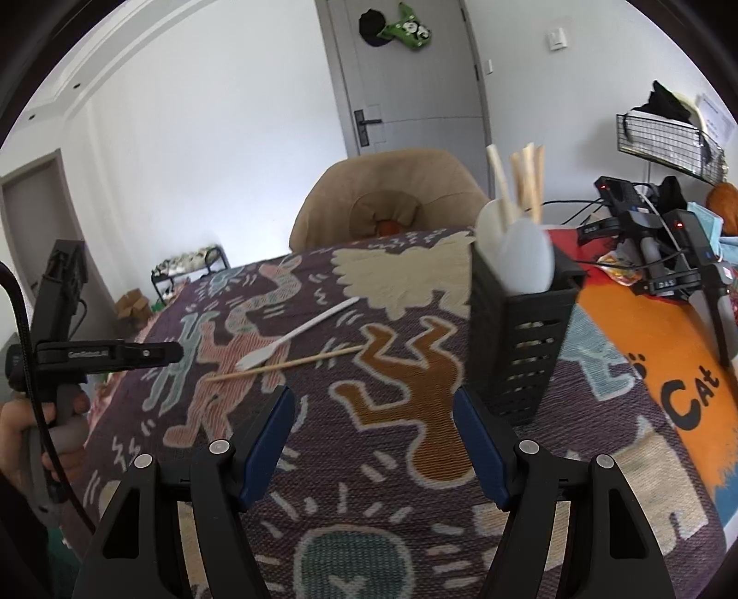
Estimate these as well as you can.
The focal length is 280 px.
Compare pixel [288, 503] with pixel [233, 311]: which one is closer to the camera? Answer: Pixel [288, 503]
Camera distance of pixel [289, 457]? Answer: About 20.3cm
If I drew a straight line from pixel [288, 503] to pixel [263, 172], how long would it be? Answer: About 179.6cm
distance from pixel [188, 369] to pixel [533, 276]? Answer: About 38.4cm
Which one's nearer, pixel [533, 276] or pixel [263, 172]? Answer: Pixel [533, 276]
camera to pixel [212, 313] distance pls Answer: About 42.2cm
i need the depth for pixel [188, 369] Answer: About 31.3cm
